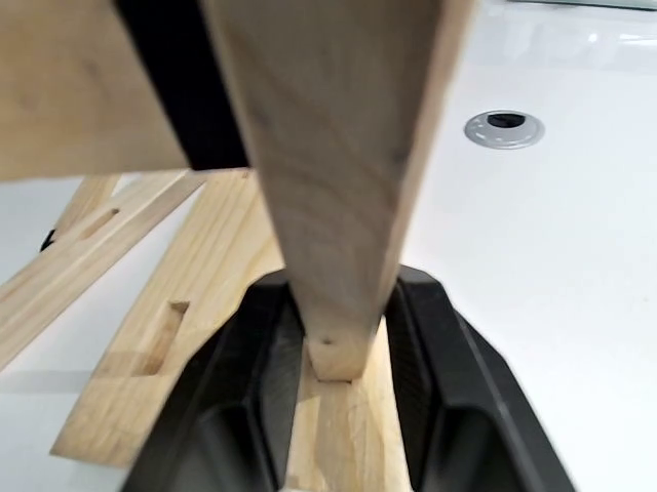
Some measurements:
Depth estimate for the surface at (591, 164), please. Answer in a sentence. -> The distance from the camera to the surface at (591, 164) comes out to 8.2 inches.
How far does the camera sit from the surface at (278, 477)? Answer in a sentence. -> The distance from the camera to the surface at (278, 477) comes out to 2.6 inches.
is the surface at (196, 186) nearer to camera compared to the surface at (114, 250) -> no
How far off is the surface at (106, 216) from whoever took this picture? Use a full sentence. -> Judging by eye, the surface at (106, 216) is 8.9 inches from the camera.
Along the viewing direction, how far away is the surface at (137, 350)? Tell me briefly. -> The surface at (137, 350) is at a depth of 5.6 inches.
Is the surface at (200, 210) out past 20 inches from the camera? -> no
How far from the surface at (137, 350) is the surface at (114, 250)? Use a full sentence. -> In the real scene, the surface at (114, 250) and the surface at (137, 350) are separated by 4.0 inches, point to point.
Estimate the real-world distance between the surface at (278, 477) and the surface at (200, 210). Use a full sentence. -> A string stretched from the surface at (278, 477) to the surface at (200, 210) would measure 7.0 inches.
